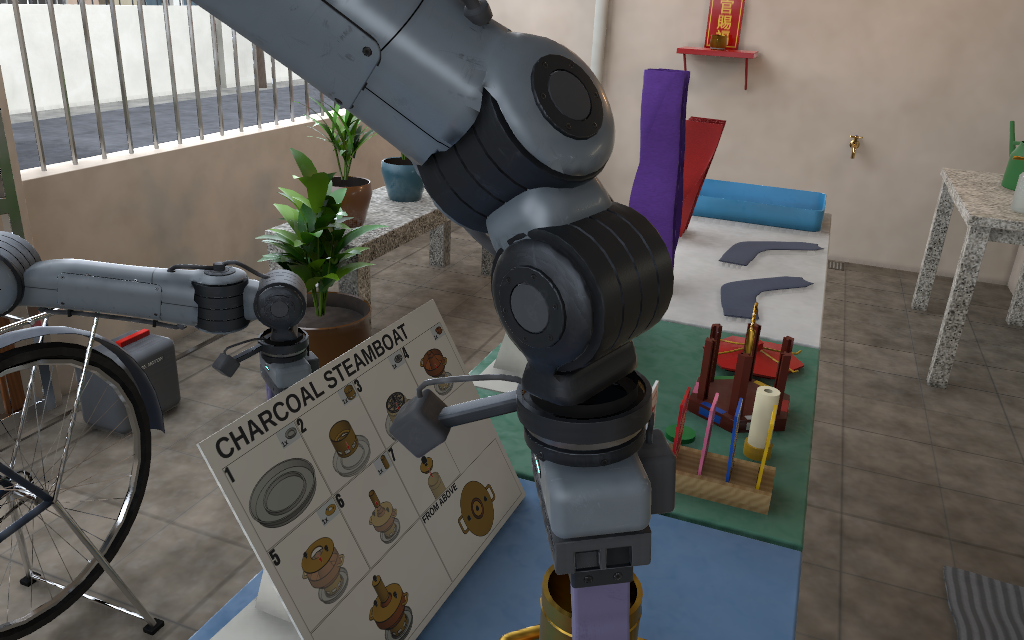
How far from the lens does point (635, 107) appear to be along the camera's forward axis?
514.2cm

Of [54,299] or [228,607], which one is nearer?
[228,607]

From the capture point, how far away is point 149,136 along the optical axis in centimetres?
776.8

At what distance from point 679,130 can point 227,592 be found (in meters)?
1.597

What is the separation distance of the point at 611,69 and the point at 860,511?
3.448 metres

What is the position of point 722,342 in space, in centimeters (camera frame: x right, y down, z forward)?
(42.5, 4.5, 161.5)

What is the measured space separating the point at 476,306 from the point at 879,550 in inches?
86.49

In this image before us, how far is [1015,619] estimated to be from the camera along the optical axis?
2.073 metres

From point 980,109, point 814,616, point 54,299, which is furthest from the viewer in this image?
point 980,109

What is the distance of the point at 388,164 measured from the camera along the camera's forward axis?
3.549 m

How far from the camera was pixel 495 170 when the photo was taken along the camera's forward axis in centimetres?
35.8

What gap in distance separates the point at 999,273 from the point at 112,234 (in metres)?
4.675

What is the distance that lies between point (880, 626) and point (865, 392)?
143.5cm

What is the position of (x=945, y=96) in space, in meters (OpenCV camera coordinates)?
(2.434, -1.255, 4.493)

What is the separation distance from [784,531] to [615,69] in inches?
175.93

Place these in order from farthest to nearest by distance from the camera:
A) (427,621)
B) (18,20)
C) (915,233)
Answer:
(915,233), (18,20), (427,621)

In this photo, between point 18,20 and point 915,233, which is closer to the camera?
point 18,20

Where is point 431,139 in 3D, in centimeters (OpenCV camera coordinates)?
(-3.7, -8.2, 36.3)

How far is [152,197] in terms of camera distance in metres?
3.166

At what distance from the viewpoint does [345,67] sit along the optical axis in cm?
34.7

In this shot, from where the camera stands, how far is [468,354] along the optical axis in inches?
135.72

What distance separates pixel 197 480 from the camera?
248.7 centimetres

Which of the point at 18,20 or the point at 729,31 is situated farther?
the point at 729,31
